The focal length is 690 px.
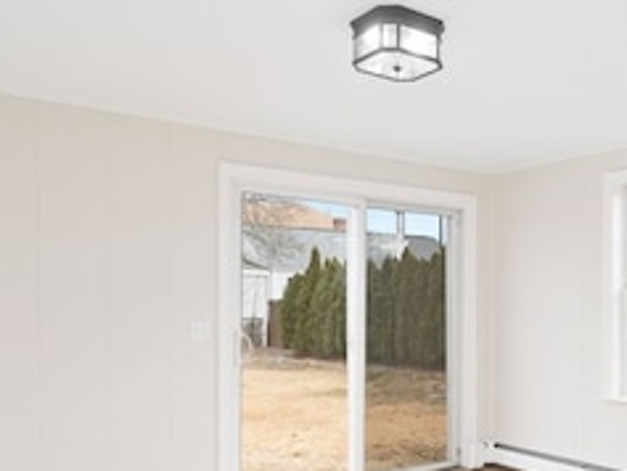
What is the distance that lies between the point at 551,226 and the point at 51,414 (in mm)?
3520

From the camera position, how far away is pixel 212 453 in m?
4.52

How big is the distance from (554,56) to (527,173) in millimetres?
2401

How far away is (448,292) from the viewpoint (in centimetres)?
564

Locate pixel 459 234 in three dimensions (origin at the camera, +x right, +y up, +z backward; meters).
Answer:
(1.25, 0.01, -5.65)

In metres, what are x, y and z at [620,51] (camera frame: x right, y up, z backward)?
(1.40, 0.84, -2.97)

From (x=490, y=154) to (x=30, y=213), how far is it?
2.97 meters

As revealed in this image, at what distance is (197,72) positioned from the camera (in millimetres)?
3741

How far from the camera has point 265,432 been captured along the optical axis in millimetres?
4812

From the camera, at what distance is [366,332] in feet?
16.7

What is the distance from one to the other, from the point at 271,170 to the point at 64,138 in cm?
118

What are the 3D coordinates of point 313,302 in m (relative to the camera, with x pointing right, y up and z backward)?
(0.06, -0.49, -4.99)

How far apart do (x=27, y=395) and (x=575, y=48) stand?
11.0 feet

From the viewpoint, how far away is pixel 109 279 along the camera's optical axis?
4.39 meters

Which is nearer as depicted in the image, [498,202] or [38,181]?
[38,181]

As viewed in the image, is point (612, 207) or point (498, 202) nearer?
point (612, 207)

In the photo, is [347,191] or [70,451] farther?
[347,191]

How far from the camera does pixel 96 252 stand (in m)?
4.38

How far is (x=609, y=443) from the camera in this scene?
4.46m

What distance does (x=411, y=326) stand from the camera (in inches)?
214

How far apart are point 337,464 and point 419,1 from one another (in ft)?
11.4
